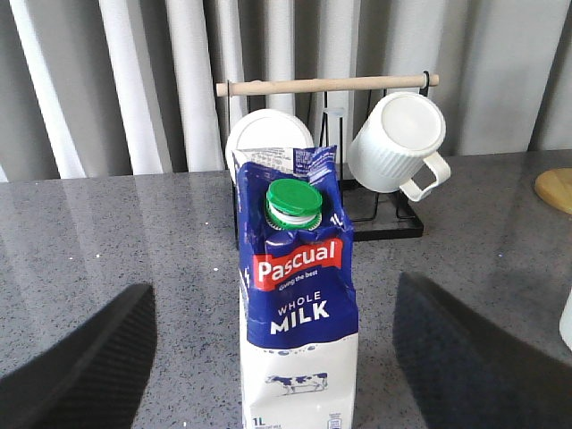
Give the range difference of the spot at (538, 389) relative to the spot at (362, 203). -20.3 in
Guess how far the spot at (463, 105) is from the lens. 27.2 in
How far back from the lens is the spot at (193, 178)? 25.9 in
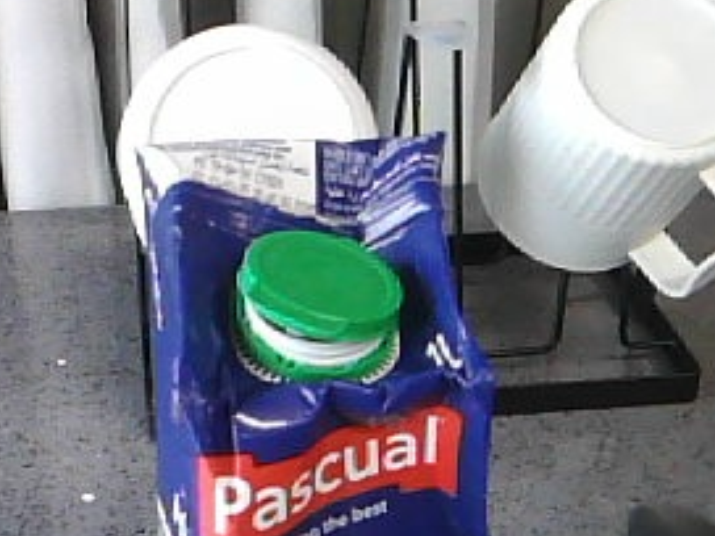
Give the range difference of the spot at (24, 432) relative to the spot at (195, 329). 10.9 in
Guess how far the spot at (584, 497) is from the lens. 18.8 in
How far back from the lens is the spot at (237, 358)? 9.0 in
